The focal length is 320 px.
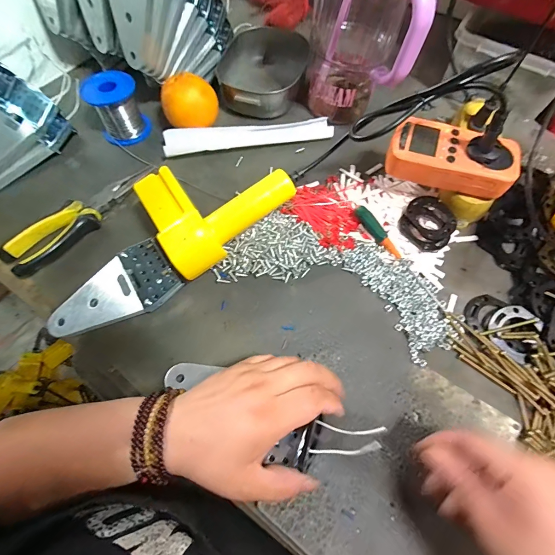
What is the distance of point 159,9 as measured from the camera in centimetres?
36.3

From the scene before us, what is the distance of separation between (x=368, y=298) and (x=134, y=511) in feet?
0.901

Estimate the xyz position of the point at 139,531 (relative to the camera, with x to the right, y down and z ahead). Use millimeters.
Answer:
(-94, 172, 214)

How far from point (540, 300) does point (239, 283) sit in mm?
310

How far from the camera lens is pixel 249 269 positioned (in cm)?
34.9

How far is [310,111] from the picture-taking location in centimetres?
48.3

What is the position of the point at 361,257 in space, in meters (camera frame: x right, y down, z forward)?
(0.095, -0.023, 0.358)

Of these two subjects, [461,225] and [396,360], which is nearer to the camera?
[396,360]

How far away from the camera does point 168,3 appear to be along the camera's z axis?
368 mm

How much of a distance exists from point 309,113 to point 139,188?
11.54 inches

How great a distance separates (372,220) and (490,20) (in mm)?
472

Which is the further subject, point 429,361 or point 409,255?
point 409,255

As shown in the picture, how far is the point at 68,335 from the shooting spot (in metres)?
0.309

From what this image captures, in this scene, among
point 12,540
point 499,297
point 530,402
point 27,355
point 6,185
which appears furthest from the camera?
point 27,355

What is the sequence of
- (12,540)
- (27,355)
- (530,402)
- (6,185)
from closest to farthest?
(12,540) → (530,402) → (6,185) → (27,355)

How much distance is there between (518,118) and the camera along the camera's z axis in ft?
1.502

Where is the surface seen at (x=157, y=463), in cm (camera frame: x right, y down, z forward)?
(-8.1, 12.6, 21.4)

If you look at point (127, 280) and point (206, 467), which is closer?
point (206, 467)

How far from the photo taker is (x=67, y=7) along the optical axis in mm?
422

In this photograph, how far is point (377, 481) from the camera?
266 mm

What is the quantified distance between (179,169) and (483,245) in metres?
0.382

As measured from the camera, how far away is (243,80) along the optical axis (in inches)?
20.01

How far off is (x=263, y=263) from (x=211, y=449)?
0.191 m
